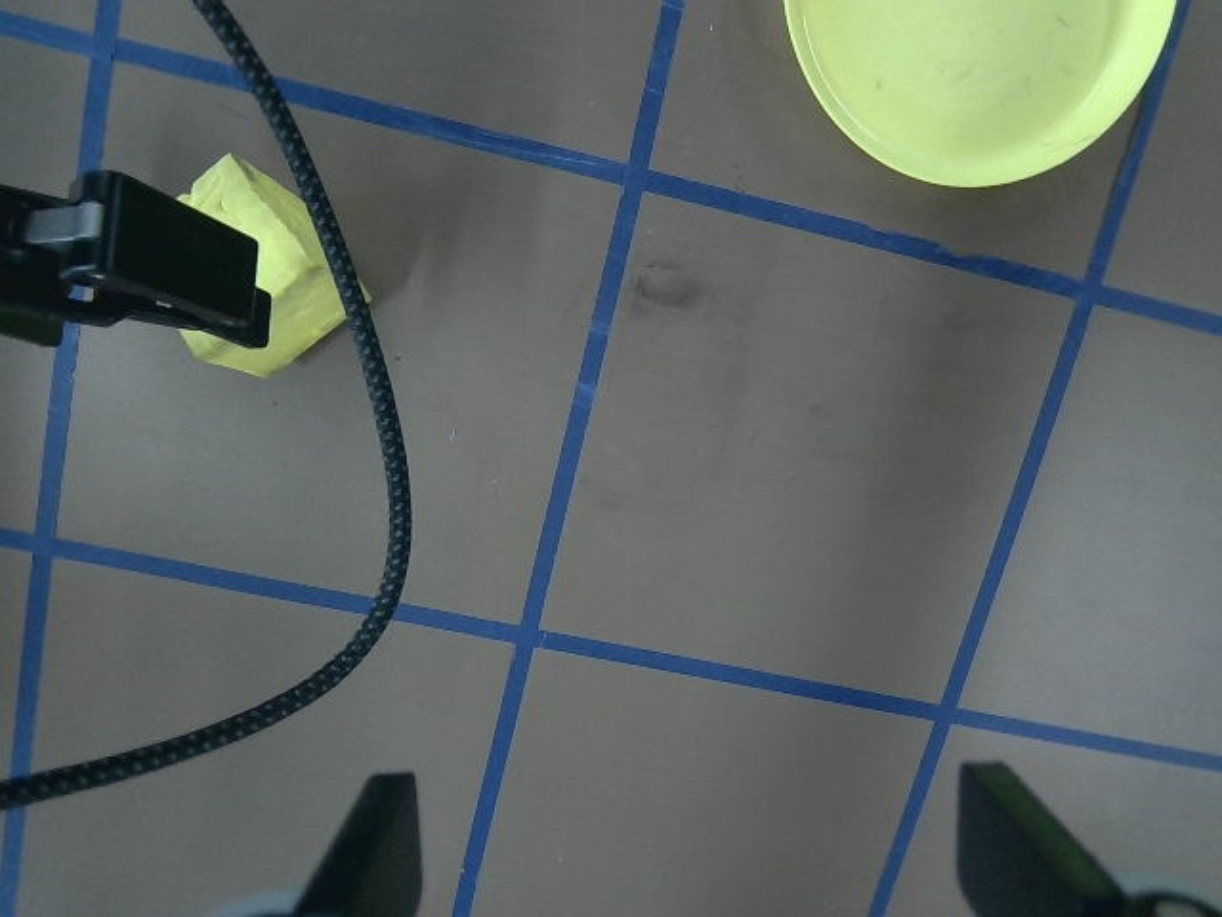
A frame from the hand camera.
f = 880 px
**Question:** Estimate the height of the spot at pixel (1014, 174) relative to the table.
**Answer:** It's 1.8 centimetres up.

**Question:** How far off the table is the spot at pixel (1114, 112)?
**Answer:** It's 1.8 centimetres up.

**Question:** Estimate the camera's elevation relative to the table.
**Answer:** The camera is at 43.6 centimetres.

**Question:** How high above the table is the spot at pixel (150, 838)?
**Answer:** Its height is 0.0 centimetres.

